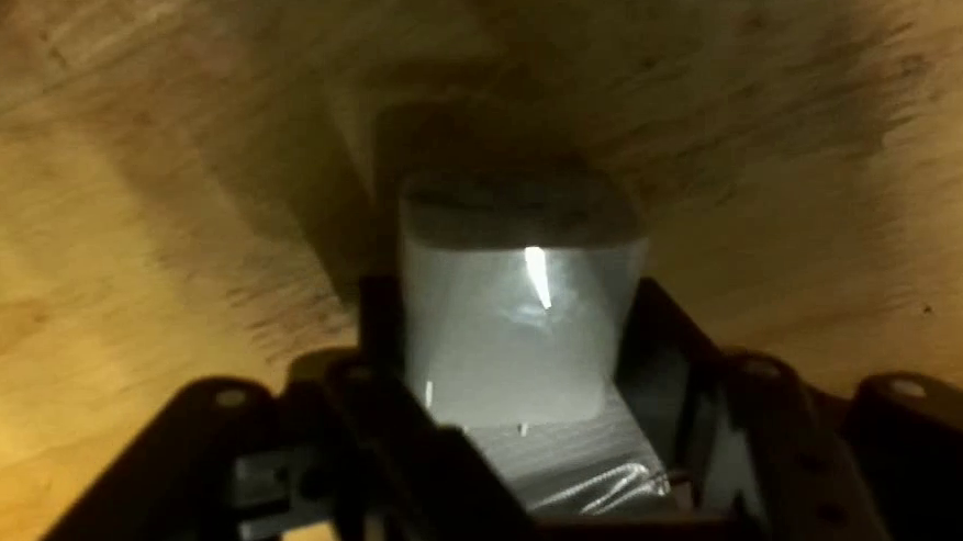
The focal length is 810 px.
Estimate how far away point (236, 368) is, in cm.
18.5
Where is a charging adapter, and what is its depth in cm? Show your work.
Pixel: (516, 341)
Endpoints: (523, 173), (523, 424)
Apparent span = 424 - 173 = 251 px
Actual span ≈ 4.8 cm
Depth = focal length · actual span / apparent span = 810 · 4.8 / 251 = 15.5 cm
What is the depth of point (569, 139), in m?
0.153
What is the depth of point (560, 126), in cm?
15.1
